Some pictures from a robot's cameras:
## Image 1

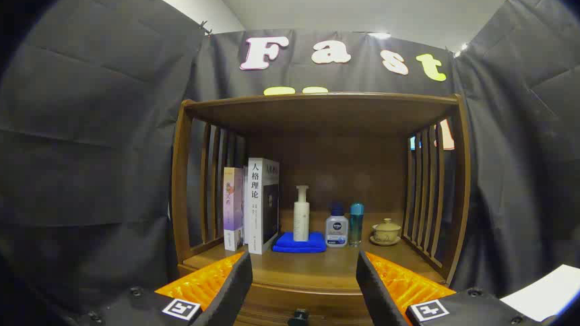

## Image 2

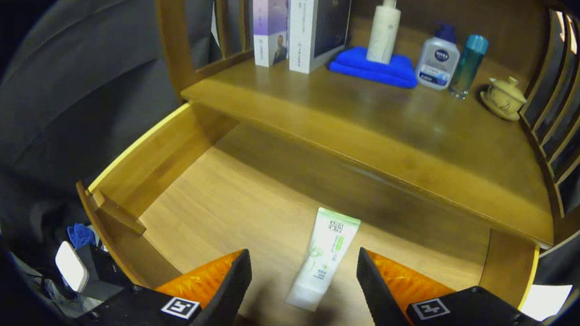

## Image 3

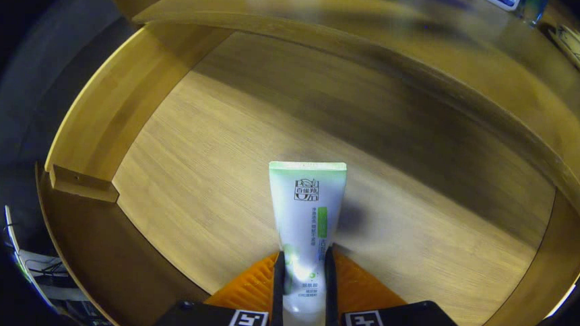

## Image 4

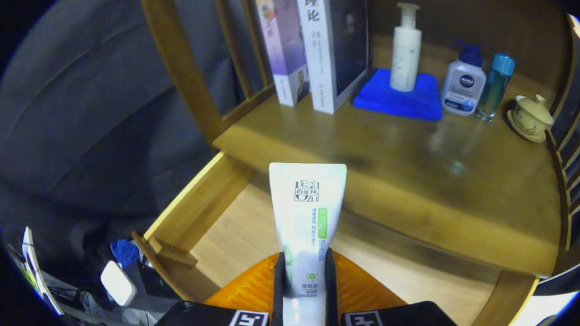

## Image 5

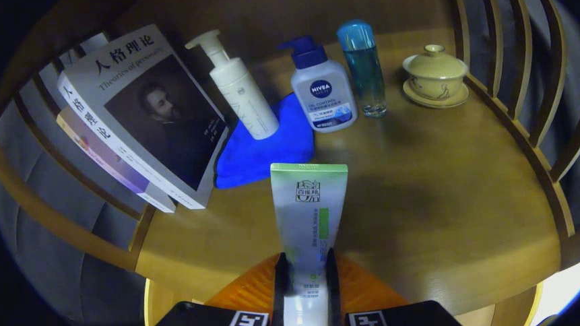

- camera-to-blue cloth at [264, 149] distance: 0.27 m.
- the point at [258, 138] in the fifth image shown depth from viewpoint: 0.29 m.
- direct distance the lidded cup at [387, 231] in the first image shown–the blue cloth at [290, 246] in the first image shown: 0.26 m.
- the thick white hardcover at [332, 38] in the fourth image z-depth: 0.23 m.
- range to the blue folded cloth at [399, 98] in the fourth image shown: 0.29 m.
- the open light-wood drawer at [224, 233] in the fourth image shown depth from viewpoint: 0.35 m.
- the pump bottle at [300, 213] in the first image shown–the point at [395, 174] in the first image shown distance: 0.33 m.
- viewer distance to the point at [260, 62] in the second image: 0.32 m.
